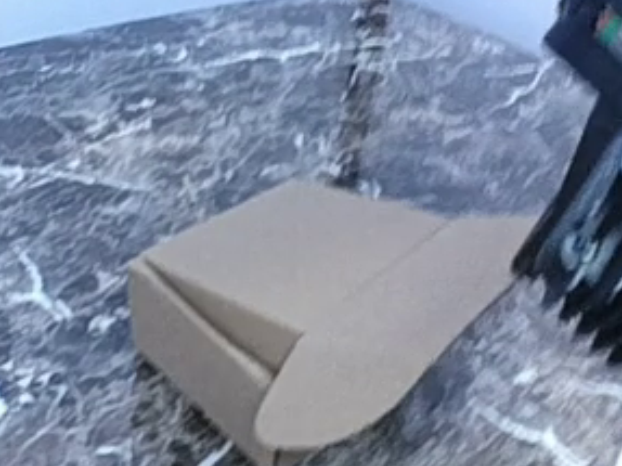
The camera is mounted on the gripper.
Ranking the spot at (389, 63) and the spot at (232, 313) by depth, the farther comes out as the spot at (389, 63).
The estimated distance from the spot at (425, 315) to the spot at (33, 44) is 53.4 centimeters.
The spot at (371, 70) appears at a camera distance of 69.7 centimeters.
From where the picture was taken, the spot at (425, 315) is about 26.2 centimeters away.
